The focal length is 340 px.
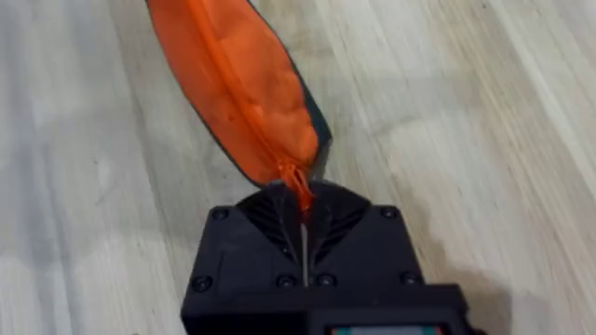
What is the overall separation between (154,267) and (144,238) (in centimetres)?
2.5

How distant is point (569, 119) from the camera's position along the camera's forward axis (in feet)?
0.856

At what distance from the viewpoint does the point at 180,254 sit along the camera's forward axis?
0.890ft

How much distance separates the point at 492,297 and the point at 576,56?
20.1 cm

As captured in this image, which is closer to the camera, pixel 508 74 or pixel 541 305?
pixel 541 305

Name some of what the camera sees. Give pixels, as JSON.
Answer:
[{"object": "bag", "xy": [243, 85]}]

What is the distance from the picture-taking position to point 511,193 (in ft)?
0.835

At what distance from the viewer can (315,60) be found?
29.2 cm

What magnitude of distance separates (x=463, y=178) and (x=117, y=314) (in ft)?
0.947

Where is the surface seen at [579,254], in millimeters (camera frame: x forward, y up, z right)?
(242, -65, 197)

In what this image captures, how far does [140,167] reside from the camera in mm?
290

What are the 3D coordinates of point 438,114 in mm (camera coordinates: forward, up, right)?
(272, 38, 108)

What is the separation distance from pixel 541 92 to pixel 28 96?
0.445m

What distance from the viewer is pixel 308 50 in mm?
294

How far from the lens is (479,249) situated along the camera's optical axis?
0.249 meters

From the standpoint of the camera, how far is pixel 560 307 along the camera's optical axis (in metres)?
0.237

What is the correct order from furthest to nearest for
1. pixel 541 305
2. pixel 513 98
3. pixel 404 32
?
1. pixel 404 32
2. pixel 513 98
3. pixel 541 305

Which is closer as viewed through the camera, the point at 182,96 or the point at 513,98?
the point at 513,98
